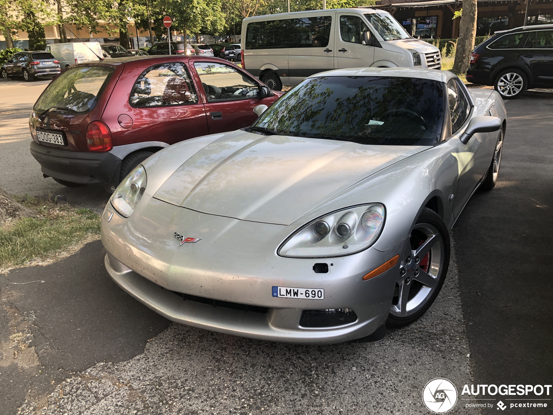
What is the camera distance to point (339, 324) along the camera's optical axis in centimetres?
218

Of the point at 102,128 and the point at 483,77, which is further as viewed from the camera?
the point at 483,77

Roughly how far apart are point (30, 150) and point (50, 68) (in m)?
22.7

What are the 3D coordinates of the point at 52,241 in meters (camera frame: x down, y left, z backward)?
(0.29, 1.95, -3.88)

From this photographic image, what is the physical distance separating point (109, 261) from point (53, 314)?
51 centimetres

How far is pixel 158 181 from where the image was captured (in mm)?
2945

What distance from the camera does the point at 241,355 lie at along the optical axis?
2.48 metres

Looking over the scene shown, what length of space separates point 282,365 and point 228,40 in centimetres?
5479

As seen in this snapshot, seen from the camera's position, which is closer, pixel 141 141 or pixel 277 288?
pixel 277 288

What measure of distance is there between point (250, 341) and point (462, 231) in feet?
7.84

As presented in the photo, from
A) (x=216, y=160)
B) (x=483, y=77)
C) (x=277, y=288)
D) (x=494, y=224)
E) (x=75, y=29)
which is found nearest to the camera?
(x=277, y=288)

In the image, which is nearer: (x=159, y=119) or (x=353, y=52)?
(x=159, y=119)

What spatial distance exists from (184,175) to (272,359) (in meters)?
1.31

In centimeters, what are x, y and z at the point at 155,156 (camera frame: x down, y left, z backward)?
(-38, 91, -333)

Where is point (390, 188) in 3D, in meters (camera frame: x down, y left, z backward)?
(-0.10, -0.62, -2.42)

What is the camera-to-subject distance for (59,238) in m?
3.95

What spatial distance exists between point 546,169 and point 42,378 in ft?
19.3

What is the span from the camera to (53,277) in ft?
11.0

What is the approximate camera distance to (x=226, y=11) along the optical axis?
157 ft

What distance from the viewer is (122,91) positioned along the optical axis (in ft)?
15.1

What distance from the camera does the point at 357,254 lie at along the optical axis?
214cm

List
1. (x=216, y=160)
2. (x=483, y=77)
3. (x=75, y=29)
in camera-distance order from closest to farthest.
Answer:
(x=216, y=160)
(x=483, y=77)
(x=75, y=29)

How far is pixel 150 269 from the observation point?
2357mm
